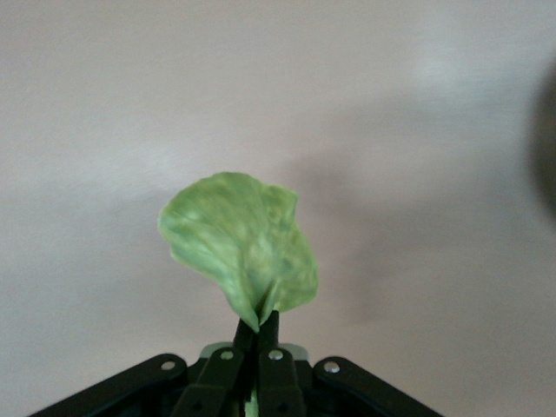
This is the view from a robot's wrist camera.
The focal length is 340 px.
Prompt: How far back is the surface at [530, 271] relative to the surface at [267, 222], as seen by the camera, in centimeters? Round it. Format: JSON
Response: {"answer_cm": 11}

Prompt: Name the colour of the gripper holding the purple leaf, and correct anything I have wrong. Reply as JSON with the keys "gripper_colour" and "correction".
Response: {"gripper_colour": "black", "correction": "The leaf is green, not purple."}

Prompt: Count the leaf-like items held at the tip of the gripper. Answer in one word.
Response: One

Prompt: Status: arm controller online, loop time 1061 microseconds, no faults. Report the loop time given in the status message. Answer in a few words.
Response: 1061 microseconds

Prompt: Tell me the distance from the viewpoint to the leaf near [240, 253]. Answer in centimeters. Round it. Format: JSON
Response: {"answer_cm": 13}

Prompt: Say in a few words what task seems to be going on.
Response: Picking up a leafy item

